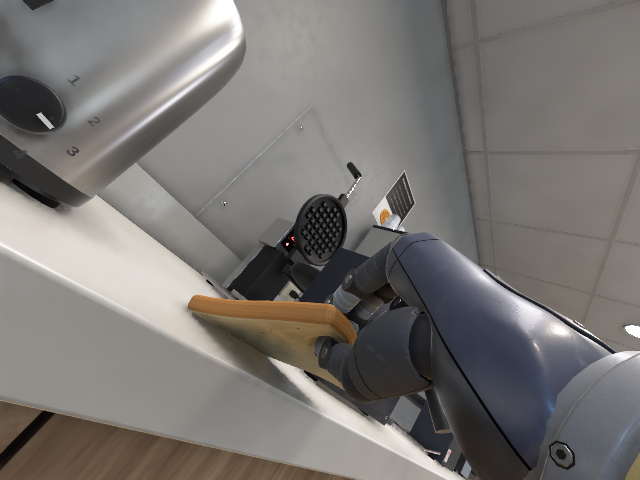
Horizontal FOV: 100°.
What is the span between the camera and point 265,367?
0.195 meters

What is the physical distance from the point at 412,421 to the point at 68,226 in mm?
1686

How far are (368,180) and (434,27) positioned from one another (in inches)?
30.68

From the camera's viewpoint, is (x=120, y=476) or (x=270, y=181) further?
(x=270, y=181)

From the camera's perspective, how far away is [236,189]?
783 mm

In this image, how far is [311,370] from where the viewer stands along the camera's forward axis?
21.2cm

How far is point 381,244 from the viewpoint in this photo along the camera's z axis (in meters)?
1.122

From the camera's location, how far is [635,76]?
1033mm

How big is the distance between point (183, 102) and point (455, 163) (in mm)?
1822

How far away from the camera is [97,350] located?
96 mm

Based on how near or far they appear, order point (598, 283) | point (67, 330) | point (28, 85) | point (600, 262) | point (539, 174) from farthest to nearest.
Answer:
point (598, 283) → point (600, 262) → point (539, 174) → point (28, 85) → point (67, 330)

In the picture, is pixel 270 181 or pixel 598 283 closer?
pixel 270 181

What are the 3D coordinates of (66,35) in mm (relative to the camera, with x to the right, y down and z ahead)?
(-121, -98, 129)

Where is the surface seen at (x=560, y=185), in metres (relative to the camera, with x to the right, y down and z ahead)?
(1.348, -0.305, 1.512)

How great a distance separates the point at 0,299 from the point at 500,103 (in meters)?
1.807

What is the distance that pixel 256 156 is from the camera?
80.0 cm

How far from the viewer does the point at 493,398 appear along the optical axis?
62mm

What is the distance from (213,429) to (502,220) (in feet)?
7.496

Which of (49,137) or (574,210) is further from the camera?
(574,210)

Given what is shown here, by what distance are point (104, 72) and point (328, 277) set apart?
0.367 meters

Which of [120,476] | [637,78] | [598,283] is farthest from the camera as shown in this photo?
[598,283]

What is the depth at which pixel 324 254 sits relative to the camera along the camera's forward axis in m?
0.784

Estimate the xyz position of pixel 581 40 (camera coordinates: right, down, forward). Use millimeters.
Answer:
(1016, -775, 1048)
